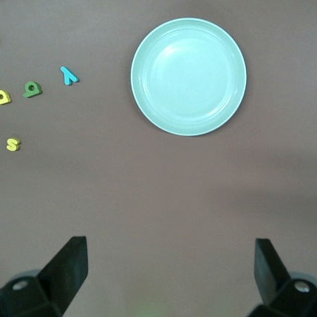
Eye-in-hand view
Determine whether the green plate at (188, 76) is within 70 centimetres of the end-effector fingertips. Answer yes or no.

Yes.

